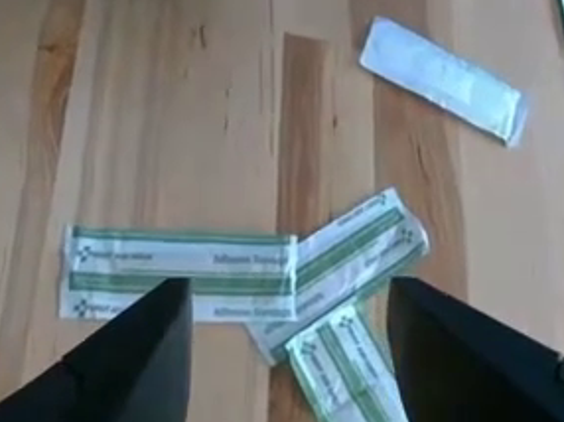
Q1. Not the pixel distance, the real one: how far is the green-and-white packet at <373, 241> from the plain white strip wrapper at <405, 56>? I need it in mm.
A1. Roughly 95 millimeters in a straight line.

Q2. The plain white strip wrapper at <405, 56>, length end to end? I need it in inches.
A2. Around 3 inches long.

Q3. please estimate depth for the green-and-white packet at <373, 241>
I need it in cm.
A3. About 27 centimeters from the camera.

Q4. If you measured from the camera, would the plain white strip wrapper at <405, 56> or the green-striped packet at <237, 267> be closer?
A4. The green-striped packet is in front.

